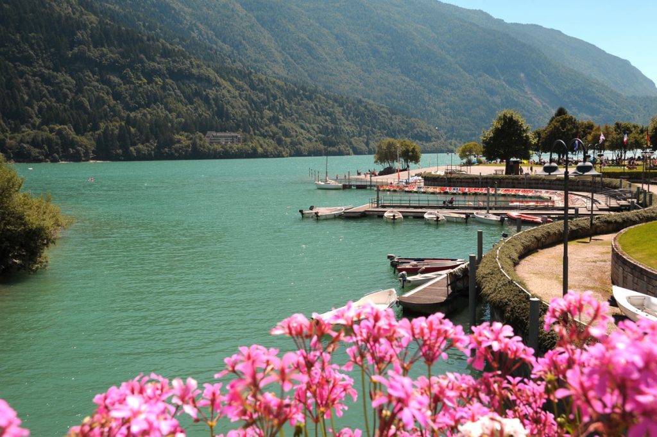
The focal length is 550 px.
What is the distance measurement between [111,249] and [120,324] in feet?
71.2

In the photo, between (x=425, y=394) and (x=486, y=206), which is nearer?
(x=425, y=394)

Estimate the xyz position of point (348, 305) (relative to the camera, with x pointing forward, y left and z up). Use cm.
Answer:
(363, -13, -57)

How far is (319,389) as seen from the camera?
3.85 m

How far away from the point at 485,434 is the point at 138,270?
38.1 meters

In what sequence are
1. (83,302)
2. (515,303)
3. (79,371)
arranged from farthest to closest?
(83,302) > (79,371) > (515,303)

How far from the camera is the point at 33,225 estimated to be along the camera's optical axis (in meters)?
34.8

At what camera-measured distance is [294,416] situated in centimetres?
339

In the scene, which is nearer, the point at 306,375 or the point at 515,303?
the point at 306,375

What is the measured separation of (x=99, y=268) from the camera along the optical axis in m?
38.8

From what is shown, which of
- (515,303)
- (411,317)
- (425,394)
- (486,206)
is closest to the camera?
(425,394)

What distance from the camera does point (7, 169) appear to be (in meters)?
36.4

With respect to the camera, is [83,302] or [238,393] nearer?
[238,393]

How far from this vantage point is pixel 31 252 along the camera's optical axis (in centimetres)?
3600

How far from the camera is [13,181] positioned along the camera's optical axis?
116ft

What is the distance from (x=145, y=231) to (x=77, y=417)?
4145 centimetres

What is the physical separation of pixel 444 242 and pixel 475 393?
1809 inches

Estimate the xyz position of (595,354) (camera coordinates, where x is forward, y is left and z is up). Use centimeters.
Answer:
(233, -112, -57)

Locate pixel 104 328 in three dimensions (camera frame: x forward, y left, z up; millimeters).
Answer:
(25734, 10420, -5143)

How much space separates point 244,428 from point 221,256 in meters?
40.9

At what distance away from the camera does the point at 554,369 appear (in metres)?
3.63

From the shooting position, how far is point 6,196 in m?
34.5

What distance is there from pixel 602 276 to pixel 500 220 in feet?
113
